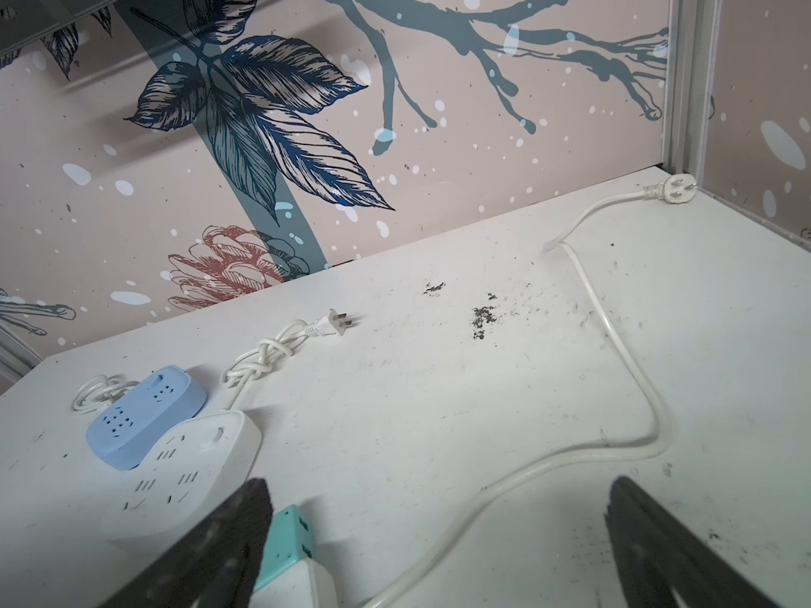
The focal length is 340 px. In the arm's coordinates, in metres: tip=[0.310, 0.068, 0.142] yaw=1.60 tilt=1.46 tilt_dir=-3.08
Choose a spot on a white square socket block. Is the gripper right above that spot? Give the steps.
White square socket block: pixel (195, 467)
Going straight down, the gripper lands: below the image
Error right in the image ~ -0.233 m
Error up in the image ~ 0.110 m
Image right, in the arm's axes = (cos(yaw), sin(yaw)) = (cos(1.60), sin(1.60)) = (-0.029, 1.000)
Image up, in the arm's axes = (-sin(yaw), cos(yaw)) = (-1.000, -0.029)
Move = error right * image right + error up * image up = -0.233 * (-0.029, 1.000) + 0.110 * (-1.000, -0.029) = (-0.103, -0.236) m
Goal = tip + move = (0.310, 0.068) + (-0.103, -0.236) = (0.207, -0.168) m
Distance to move = sqrt((-0.103)**2 + (-0.236)**2) = 0.257 m
Lined up (within 0.02 m)? 0.257 >= 0.02, so no
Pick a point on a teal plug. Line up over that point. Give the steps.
Teal plug: pixel (290, 543)
Going straight down, the gripper lands: below the image
Error right in the image ~ -0.126 m
Error up in the image ~ 0.047 m
Image right, in the arm's axes = (cos(yaw), sin(yaw)) = (cos(1.60), sin(1.60)) = (-0.029, 1.000)
Image up, in the arm's axes = (-sin(yaw), cos(yaw)) = (-1.000, -0.029)
Move = error right * image right + error up * image up = -0.126 * (-0.029, 1.000) + 0.047 * (-1.000, -0.029) = (-0.043, -0.127) m
Goal = tip + move = (0.310, 0.068) + (-0.043, -0.127) = (0.267, -0.059) m
Distance to move = sqrt((-0.043)**2 + (-0.127)**2) = 0.134 m
Lined up to begin with (within 0.02 m)? 0.134 >= 0.02, so no
